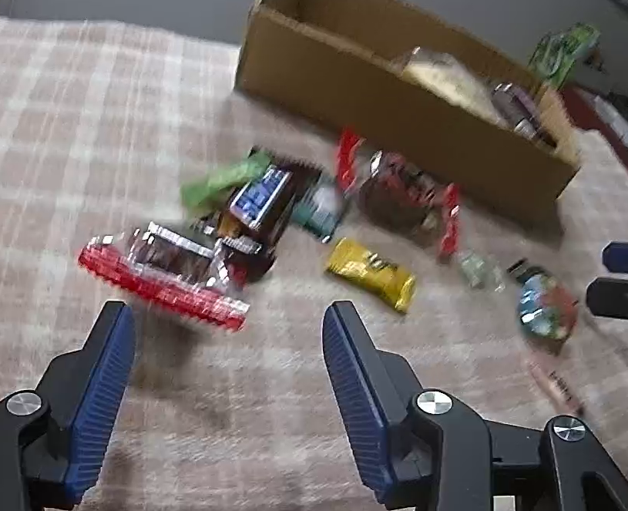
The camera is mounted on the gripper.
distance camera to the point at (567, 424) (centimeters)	7.5
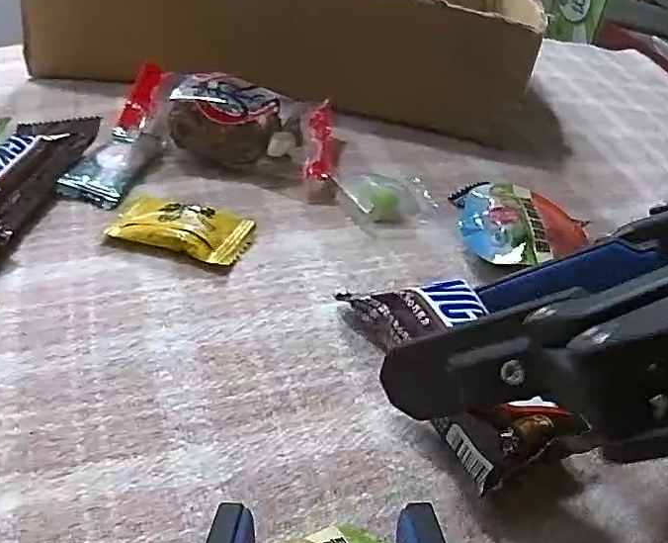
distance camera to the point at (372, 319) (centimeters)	17.1
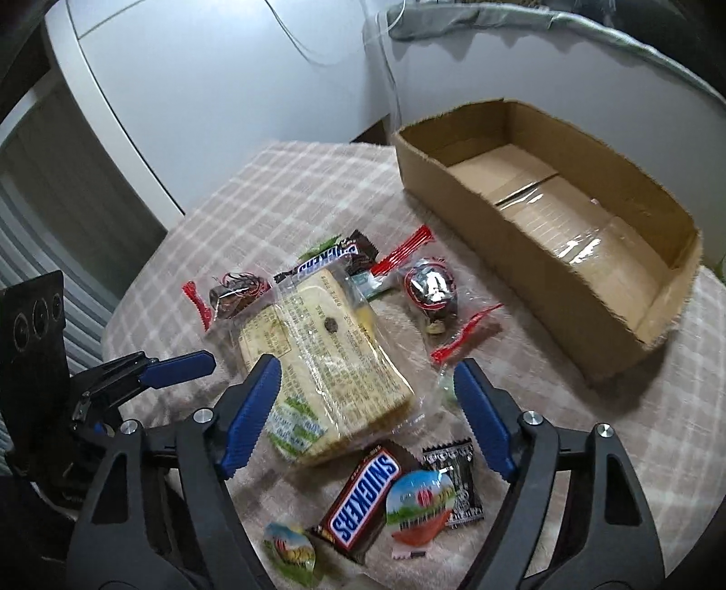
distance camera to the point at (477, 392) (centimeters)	8.7
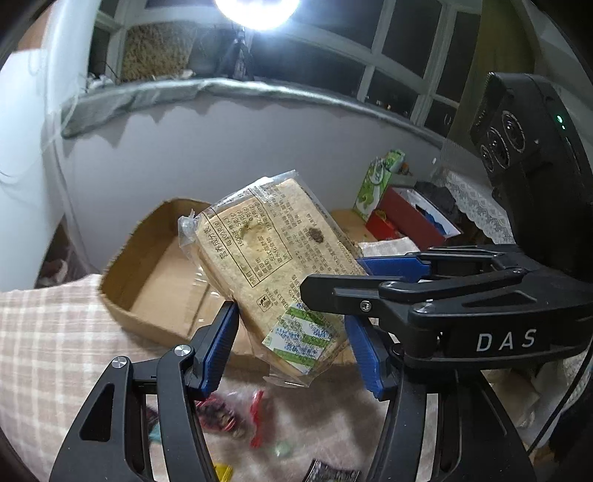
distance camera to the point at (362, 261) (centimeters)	14.1
